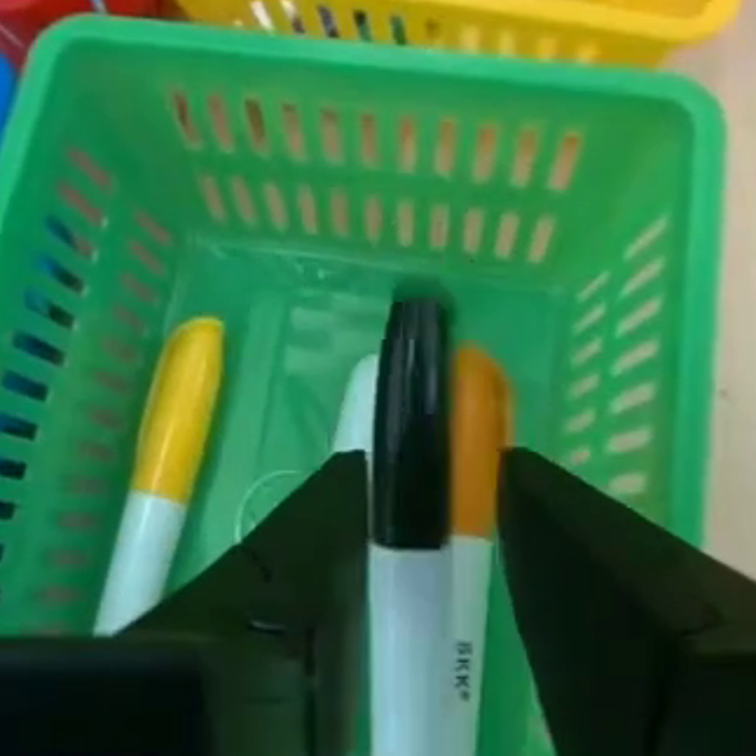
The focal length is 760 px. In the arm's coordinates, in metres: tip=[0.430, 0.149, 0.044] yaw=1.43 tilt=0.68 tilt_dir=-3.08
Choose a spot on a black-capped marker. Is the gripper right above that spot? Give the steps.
Black-capped marker: pixel (413, 516)
Where the gripper would land: (448, 503)
Gap right in the image ≈ -0.006 m
Gap up in the image ≈ -0.002 m
Image right, in the arm's axes = (cos(yaw), sin(yaw)) = (cos(1.43), sin(1.43)) = (0.140, 0.990)
Image up, in the arm's axes = (-sin(yaw), cos(yaw)) = (-0.990, 0.140)
Move = gap right × image right + gap up × image up = -0.006 × (0.140, 0.990) + (-0.002) × (-0.990, 0.140) = (0.001, -0.006) m
Goal = tip + move = (0.430, 0.149) + (0.001, -0.006) = (0.431, 0.143) m
Length of the move = √(0.001² + (-0.006)²) = 0.006 m
Lined up (within 0.02 m)? 0.006 < 0.02, so yes
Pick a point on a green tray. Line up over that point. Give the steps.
Green tray: pixel (647, 235)
Where the gripper would land: (448, 503)
Gap right in the image ≈ 0.034 m
Gap up in the image ≈ 0.042 m
Image right, in the arm's axes = (cos(yaw), sin(yaw)) = (cos(1.43), sin(1.43)) = (0.140, 0.990)
Image up, in the arm's axes = (-sin(yaw), cos(yaw)) = (-0.990, 0.140)
Move = gap right × image right + gap up × image up = 0.034 × (0.140, 0.990) + 0.042 × (-0.990, 0.140) = (-0.037, 0.040) m
Goal = tip + move = (0.430, 0.149) + (-0.037, 0.040) = (0.393, 0.189) m
Length of the move = √((-0.037)² + 0.040²) = 0.054 m
Lined up to begin with (within 0.02 m)? 0.054 ≥ 0.02, so no
